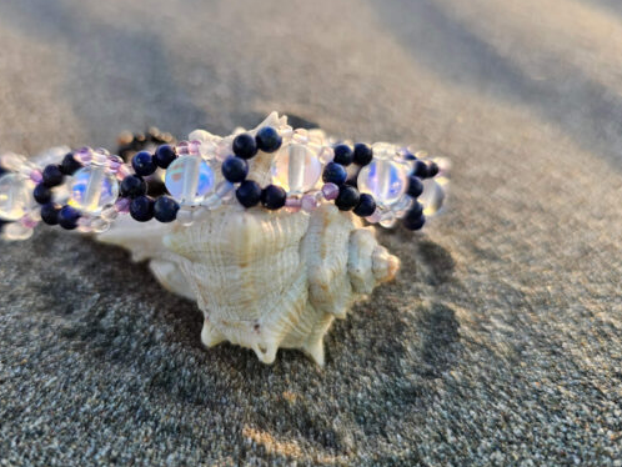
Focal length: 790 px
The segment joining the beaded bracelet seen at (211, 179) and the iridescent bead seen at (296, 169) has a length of 0.5 inches.
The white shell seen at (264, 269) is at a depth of 4.5 inches.
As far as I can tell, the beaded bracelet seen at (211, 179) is 4.4 inches from the camera.
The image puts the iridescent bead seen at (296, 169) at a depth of 4.4 inches.
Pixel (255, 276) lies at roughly 4.5 inches from the camera.
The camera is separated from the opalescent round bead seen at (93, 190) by 4.5 inches.
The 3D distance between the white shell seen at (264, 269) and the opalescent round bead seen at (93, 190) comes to 1.1 inches.
